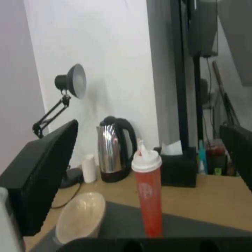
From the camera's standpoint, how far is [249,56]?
1.470 metres

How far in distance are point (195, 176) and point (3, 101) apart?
1118mm

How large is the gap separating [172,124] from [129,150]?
10.43 inches

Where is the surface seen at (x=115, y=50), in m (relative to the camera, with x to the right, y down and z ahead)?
(-0.050, -0.283, 0.851)

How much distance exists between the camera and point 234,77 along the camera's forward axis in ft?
8.913

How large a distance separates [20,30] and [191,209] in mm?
1226

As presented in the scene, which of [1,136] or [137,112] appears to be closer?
[137,112]

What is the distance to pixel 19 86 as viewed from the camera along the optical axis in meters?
1.108

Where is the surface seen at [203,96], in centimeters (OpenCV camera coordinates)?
(79.1, -22.5, 169.9)

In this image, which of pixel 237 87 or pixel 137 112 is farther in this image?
pixel 237 87

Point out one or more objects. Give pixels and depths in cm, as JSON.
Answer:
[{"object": "cup", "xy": [148, 196], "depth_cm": 47.8}]

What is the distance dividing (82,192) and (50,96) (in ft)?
2.008

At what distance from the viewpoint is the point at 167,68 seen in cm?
88.4

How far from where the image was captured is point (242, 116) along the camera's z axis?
2.768m

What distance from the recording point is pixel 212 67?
8.526ft

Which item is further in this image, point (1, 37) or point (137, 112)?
point (1, 37)

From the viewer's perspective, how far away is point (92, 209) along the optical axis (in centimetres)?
62.4

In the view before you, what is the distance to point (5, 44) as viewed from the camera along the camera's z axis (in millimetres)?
1043
